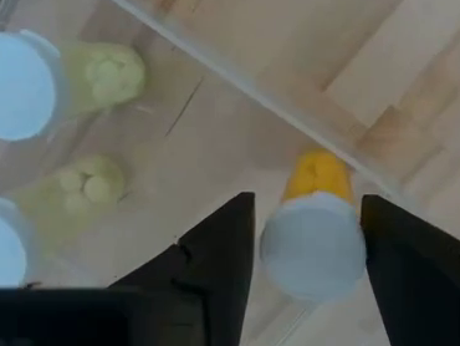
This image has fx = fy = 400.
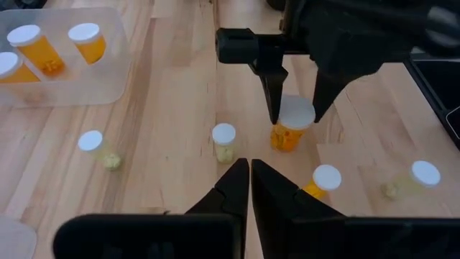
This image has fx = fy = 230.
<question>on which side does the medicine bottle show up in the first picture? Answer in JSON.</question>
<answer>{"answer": "right"}</answer>
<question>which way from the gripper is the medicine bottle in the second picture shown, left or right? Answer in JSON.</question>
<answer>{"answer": "left"}</answer>
